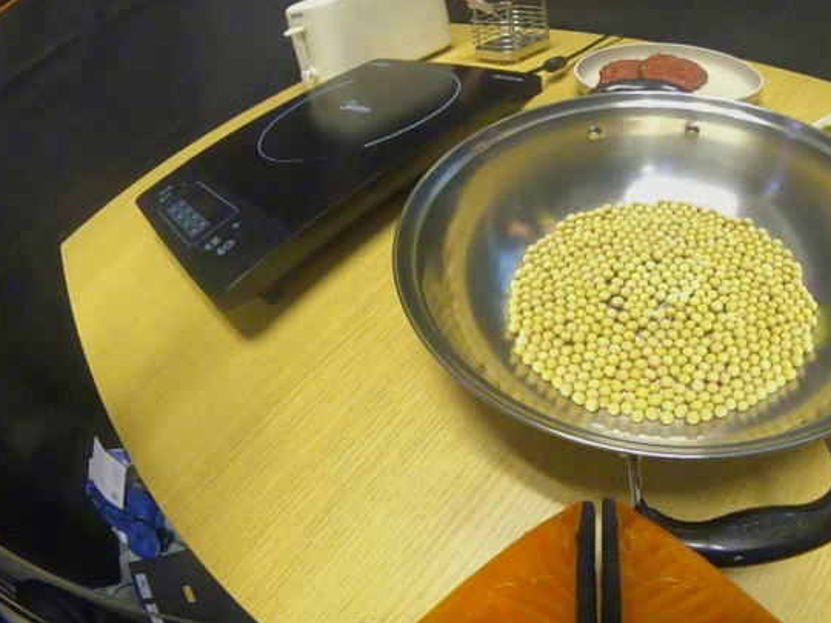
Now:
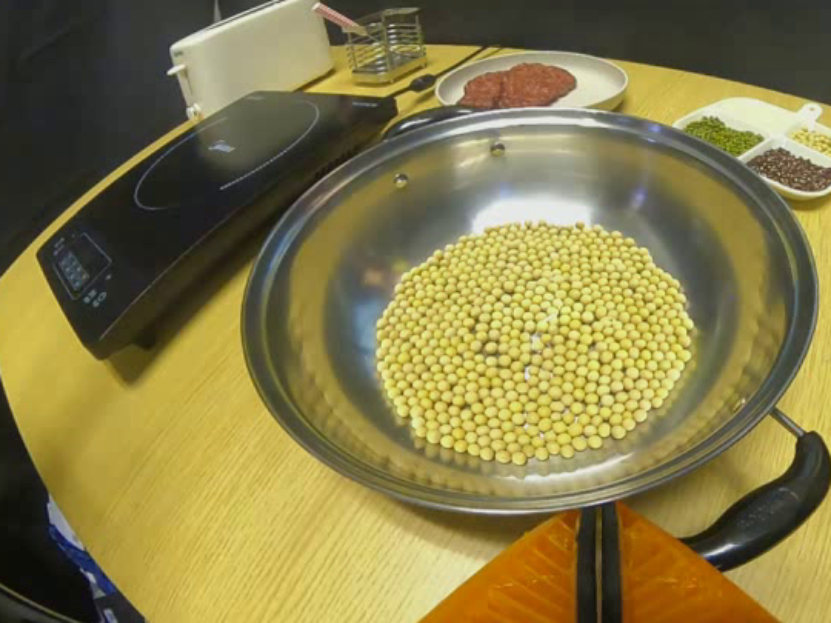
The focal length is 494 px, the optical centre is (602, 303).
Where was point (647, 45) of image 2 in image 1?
[770, 48]
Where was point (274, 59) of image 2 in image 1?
[396, 29]
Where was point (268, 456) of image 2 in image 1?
[425, 421]
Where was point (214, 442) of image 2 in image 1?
[356, 405]
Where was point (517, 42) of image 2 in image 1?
[639, 34]
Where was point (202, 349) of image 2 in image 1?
[344, 305]
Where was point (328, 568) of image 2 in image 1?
[493, 541]
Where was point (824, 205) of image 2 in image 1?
out of view
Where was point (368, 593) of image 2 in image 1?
hidden
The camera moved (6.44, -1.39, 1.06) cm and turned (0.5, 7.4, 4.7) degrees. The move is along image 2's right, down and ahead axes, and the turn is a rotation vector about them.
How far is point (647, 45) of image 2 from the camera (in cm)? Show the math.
In image 1: (770, 48)
Lens distortion: too large to triangulate
Depth by eye: about 59.9 cm
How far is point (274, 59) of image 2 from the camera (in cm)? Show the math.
In image 1: (396, 29)
Lens distortion: too large to triangulate
Depth by eye: about 48.0 cm
